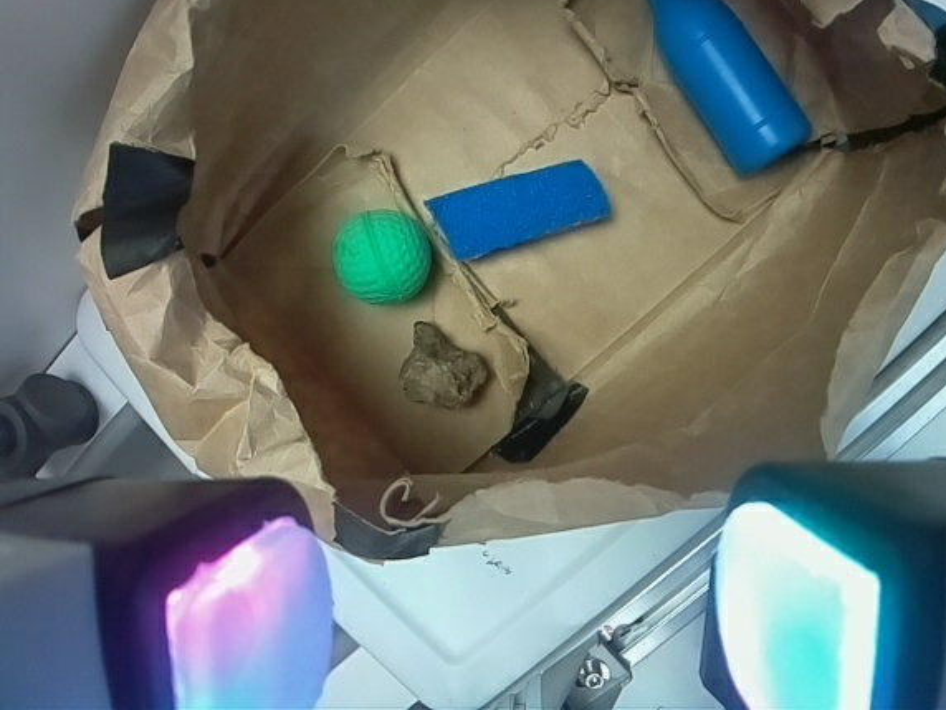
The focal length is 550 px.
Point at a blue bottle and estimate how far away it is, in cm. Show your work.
Location: (715, 55)
Opposite edges: (671, 72), (743, 25)
Apparent size = sqrt((743 - 671)**2 + (72 - 25)**2) = 86 px
True size ~ 3.2 cm
Distance from the camera = focal length * true size / apparent size = 550 * 3.2 / 86 = 20.5 cm
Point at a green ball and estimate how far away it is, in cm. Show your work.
Location: (384, 255)
Opposite edges: (333, 257), (432, 257)
Apparent size = 432 - 333 = 99 px
True size ~ 3.9 cm
Distance from the camera = focal length * true size / apparent size = 550 * 3.9 / 99 = 21.7 cm
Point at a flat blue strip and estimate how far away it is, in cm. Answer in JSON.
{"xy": [518, 211], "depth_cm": 22.5}
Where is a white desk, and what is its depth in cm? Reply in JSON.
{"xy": [498, 604], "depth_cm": 26.5}
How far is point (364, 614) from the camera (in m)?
0.269
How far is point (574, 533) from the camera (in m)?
0.260
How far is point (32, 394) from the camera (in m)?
0.255
